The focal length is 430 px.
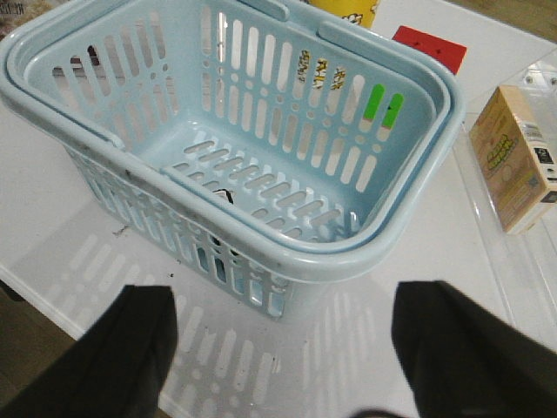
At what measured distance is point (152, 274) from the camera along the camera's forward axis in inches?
16.57

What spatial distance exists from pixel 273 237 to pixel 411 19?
637 millimetres

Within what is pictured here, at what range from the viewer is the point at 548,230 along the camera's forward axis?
1.629 feet

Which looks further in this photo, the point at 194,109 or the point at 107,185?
the point at 194,109

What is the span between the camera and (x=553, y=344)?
16.37 inches

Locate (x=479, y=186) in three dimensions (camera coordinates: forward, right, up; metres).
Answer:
(0.523, 0.246, 0.015)

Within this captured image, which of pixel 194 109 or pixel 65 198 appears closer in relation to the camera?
pixel 65 198

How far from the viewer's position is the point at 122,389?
2.91 inches

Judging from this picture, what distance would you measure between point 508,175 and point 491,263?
9.9 centimetres

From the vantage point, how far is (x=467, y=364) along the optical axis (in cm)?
8.1

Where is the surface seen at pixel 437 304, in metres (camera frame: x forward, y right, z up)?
(0.097, 0.036, -0.024)

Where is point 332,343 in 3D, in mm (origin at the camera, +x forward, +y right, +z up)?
(398, 53, -134)

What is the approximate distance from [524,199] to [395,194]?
0.846 ft

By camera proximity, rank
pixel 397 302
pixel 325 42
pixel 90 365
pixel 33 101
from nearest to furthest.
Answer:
pixel 90 365
pixel 397 302
pixel 33 101
pixel 325 42

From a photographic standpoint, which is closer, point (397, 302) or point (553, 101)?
point (397, 302)

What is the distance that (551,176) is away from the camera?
0.42 m

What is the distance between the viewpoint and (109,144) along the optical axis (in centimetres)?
27.3

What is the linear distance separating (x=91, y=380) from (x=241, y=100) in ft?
1.39

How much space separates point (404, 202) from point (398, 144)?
0.474 feet

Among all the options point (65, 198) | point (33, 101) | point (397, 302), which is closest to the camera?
point (397, 302)

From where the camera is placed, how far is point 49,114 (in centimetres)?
28.3

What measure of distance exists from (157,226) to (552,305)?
400 millimetres

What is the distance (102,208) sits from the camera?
18.04 inches
